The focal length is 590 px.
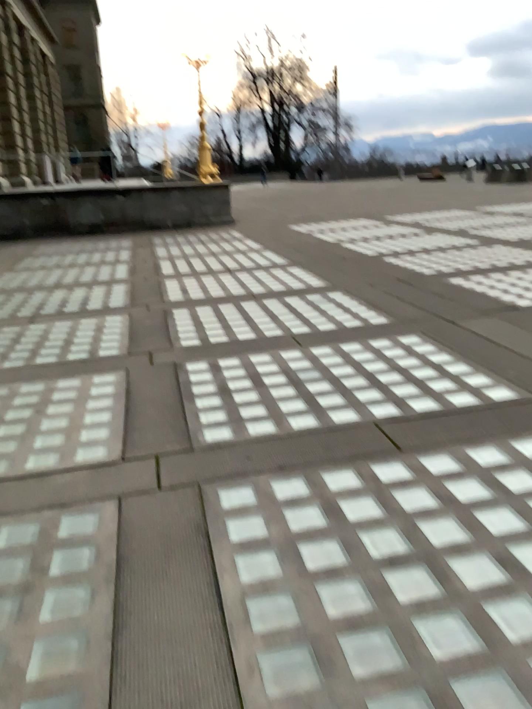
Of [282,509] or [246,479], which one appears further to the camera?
[246,479]

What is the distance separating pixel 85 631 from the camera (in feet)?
6.72

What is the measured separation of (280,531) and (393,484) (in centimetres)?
69

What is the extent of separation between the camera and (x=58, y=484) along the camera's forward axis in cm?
301

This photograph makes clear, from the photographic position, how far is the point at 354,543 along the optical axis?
2.36 meters

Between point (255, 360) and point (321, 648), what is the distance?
9.26 feet

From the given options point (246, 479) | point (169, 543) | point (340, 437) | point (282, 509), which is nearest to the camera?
point (169, 543)

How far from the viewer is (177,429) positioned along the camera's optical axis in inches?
147

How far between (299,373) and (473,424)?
128 centimetres

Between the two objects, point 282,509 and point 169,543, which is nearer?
point 169,543

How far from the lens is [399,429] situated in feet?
11.5

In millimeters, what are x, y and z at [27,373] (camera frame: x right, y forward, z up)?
(-1853, 4625, -213)

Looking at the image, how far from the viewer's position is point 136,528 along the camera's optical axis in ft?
8.80

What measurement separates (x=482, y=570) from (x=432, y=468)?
766 mm

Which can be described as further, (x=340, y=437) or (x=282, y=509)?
(x=340, y=437)

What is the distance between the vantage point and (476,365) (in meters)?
4.69

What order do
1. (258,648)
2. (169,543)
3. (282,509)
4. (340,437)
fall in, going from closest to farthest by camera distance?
(258,648), (169,543), (282,509), (340,437)

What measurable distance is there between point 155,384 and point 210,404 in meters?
0.48

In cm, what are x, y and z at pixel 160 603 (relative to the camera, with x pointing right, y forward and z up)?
(-38, 219, -95)

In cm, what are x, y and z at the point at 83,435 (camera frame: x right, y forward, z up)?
(-116, 379, -56)

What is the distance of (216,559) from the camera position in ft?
7.73

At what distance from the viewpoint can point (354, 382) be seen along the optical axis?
4211 mm

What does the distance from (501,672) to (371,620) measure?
1.37ft
